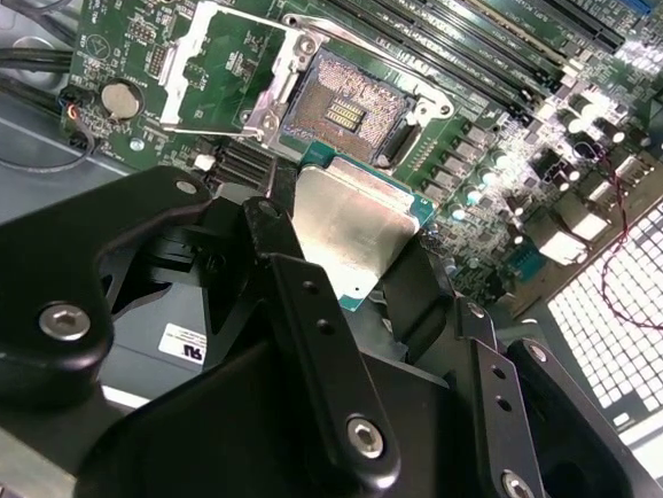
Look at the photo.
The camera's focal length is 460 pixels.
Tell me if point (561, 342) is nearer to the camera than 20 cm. No.
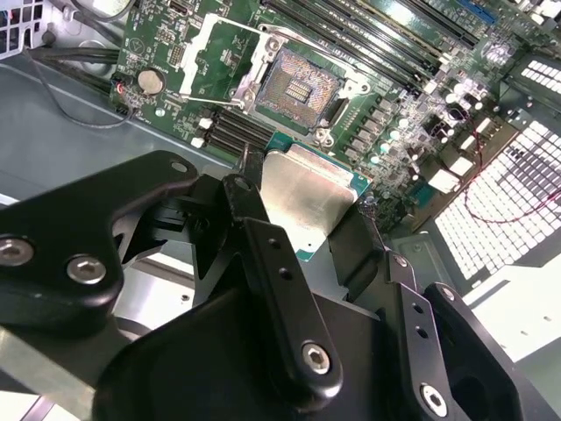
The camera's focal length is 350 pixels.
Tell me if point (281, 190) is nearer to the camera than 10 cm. No.
